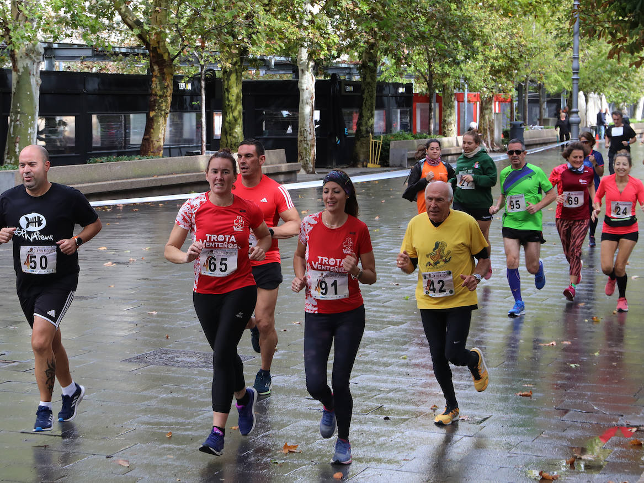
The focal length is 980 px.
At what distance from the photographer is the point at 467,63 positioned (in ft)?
122

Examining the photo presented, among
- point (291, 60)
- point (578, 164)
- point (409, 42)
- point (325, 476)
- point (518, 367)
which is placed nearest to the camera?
point (325, 476)

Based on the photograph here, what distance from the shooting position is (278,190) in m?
6.97

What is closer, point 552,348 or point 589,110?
point 552,348

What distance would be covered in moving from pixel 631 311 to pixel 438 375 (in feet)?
14.4

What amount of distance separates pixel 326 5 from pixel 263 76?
1529 cm

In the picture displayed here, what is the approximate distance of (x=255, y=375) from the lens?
741 centimetres

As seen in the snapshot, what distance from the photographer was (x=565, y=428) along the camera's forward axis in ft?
19.7

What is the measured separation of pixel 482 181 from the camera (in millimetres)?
10438

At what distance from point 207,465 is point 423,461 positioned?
1197mm

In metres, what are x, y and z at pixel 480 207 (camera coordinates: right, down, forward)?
(1.73, -0.37, 10.69)

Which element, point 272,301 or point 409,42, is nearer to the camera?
point 272,301

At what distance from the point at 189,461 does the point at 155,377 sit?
6.50 feet

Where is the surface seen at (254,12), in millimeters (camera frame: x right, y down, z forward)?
(-1615, -5480, 23453)

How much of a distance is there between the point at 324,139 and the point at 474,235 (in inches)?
1129

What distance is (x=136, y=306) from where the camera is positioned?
10218 millimetres

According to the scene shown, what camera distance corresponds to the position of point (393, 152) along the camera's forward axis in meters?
34.6

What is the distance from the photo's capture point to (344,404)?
5.53 meters

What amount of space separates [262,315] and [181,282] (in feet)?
16.6

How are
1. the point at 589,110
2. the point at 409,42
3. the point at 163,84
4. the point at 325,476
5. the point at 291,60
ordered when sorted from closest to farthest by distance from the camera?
the point at 325,476 < the point at 163,84 < the point at 409,42 < the point at 291,60 < the point at 589,110

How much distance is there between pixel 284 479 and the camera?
16.9 feet

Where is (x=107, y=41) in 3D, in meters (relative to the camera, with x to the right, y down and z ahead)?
(-5.12, -4.77, 23.36)

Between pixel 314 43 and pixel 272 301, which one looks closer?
pixel 272 301
